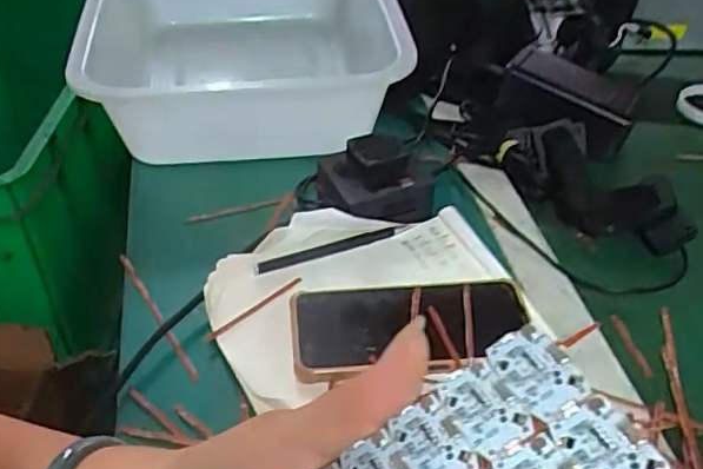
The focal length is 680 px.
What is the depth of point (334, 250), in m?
0.516
